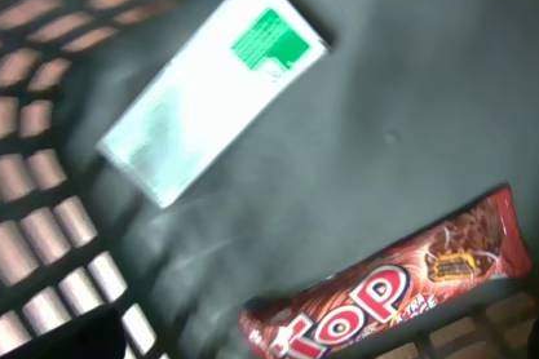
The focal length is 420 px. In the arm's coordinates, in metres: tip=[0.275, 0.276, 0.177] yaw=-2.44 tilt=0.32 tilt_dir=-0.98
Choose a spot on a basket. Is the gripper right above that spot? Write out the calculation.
Basket: pixel (49, 26)
Spot straight below the gripper: (312, 199)
Gap right in the image ≈ -0.119 m
Gap up in the image ≈ 0.088 m
Image right, in the arm's axes = (cos(yaw), sin(yaw)) = (cos(-2.44), sin(-2.44)) = (-0.764, -0.645)
Image up, in the arm's axes = (-sin(yaw), cos(yaw)) = (0.645, -0.764)
Move = gap right * image right + gap up * image up = -0.119 * (-0.764, -0.645) + 0.088 * (0.645, -0.764) = (0.148, 0.010) m
New position = tip + move = (0.275, 0.276) + (0.148, 0.010) = (0.423, 0.286) m
Length of the move = sqrt(0.148^2 + 0.010^2) = 0.148 m
Lined up (within 0.02 m)? 0.148 >= 0.02, so no
